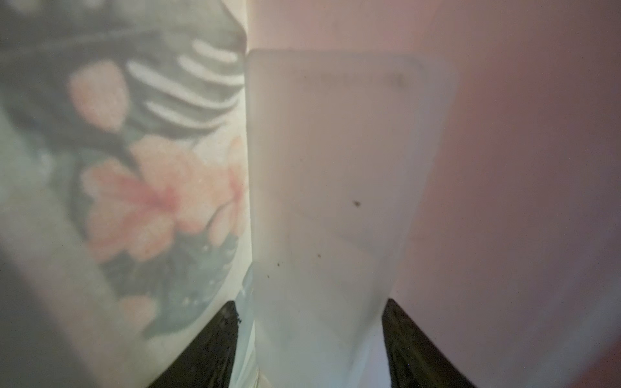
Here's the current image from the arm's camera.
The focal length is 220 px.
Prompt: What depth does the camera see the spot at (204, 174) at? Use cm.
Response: 9.8 centimeters

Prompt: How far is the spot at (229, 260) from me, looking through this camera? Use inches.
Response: 5.1 inches

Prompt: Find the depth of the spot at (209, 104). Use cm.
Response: 8.9 centimeters

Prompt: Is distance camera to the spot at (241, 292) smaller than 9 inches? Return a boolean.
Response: True

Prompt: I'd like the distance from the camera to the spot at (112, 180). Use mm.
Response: 68 millimeters

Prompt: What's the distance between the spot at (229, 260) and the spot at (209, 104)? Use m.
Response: 0.083 meters

